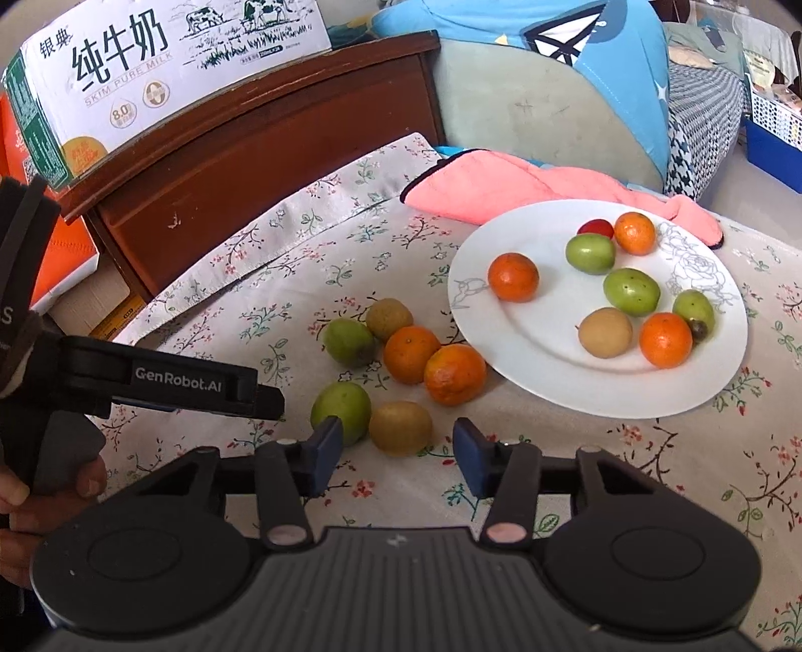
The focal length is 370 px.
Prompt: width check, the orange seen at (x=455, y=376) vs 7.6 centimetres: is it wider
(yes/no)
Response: No

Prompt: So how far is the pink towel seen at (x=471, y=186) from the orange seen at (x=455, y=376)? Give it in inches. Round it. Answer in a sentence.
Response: The pink towel seen at (x=471, y=186) and the orange seen at (x=455, y=376) are 8 inches apart.

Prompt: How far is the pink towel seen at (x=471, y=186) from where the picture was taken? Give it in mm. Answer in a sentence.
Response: In camera coordinates, the pink towel seen at (x=471, y=186) has a depth of 314 millimetres.

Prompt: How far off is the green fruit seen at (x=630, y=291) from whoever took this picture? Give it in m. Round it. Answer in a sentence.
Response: The estimated depth of the green fruit seen at (x=630, y=291) from the camera is 0.18 metres.

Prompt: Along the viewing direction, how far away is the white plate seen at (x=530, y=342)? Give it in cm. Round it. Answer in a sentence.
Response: The range from the camera to the white plate seen at (x=530, y=342) is 20 centimetres.

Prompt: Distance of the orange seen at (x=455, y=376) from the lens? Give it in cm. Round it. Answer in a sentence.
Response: The orange seen at (x=455, y=376) is at a depth of 17 centimetres.

